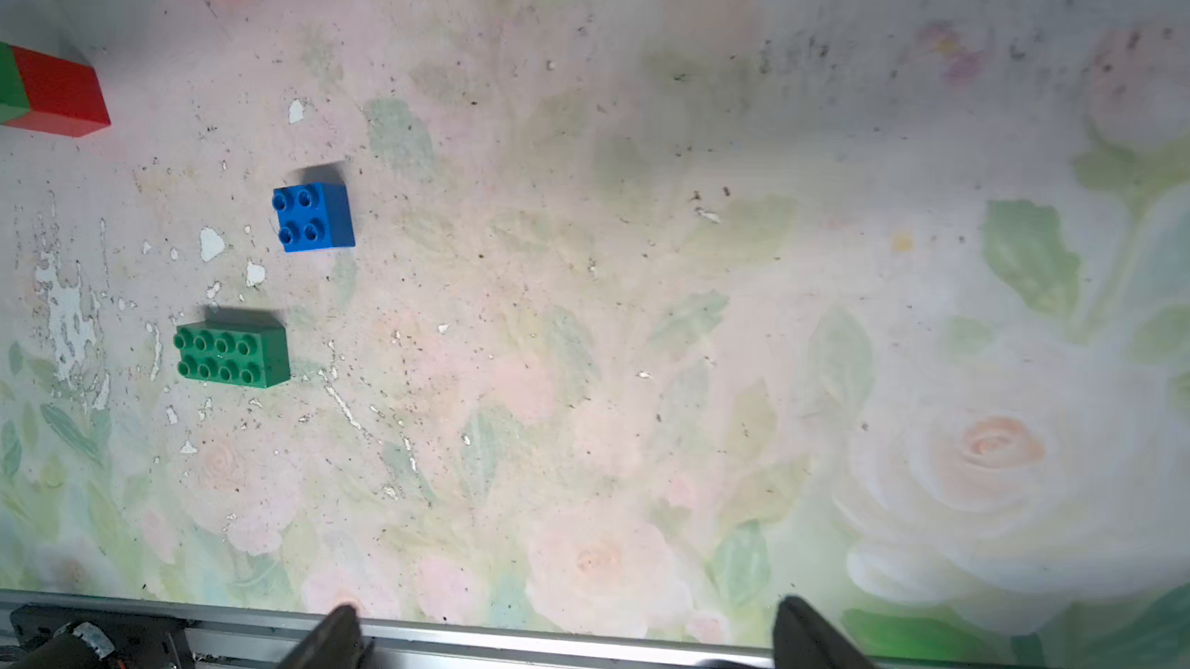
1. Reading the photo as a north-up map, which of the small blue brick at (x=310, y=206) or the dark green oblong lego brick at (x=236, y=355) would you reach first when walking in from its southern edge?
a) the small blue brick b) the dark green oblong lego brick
b
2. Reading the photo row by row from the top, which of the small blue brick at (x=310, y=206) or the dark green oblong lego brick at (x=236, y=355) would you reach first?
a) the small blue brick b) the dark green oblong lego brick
a
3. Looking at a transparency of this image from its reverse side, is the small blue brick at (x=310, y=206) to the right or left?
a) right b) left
a
